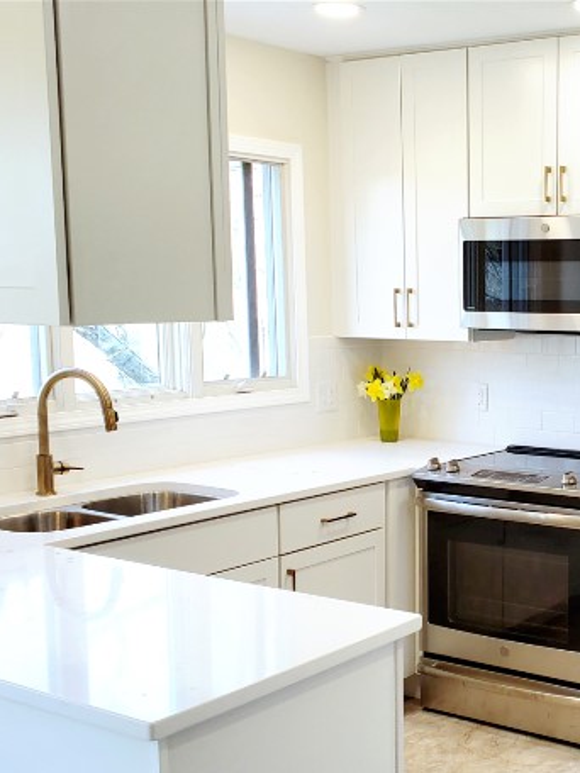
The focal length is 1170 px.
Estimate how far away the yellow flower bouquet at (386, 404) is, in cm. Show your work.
Edge pixels: (384, 369), (384, 442)
Actual span ≈ 29.4 cm
Apparent span = 442 - 369 = 73 px
Distance = focal length · actual span / apparent span = 1170 · 29.4 / 73 = 471.2 cm
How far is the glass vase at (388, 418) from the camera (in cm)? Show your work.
Edge pixels: (388, 399), (390, 442)
Actual span ≈ 17.4 cm
Apparent span = √((390 - 388)² + (442 - 399)²) = 43 px
Distance = focal length · actual span / apparent span = 1170 · 17.4 / 43 = 473.4 cm
